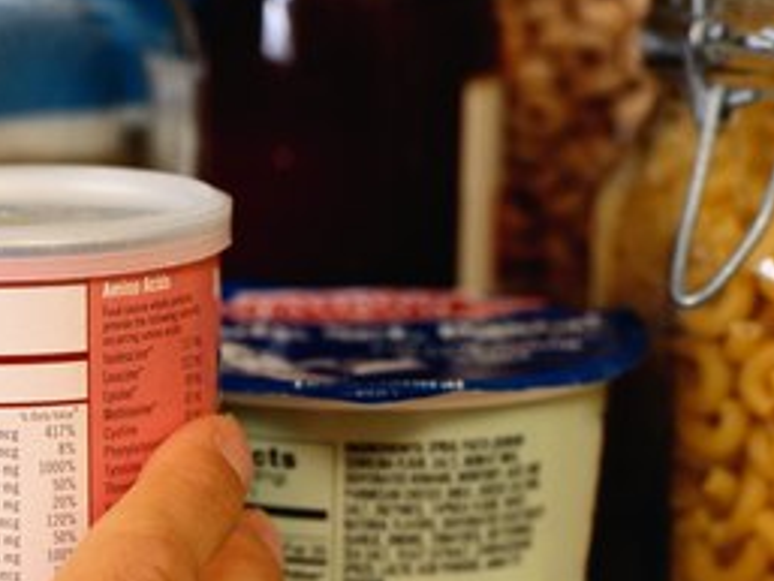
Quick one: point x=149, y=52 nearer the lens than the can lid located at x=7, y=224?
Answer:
no
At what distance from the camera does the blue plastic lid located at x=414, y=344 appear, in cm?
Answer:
approx. 75.2 cm
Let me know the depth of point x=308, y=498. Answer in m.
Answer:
approx. 0.729 m
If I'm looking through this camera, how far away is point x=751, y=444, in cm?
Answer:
approx. 72.8 cm
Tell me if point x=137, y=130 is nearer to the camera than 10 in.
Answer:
no
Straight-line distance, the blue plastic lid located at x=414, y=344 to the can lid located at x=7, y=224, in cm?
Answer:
approx. 12.5 cm
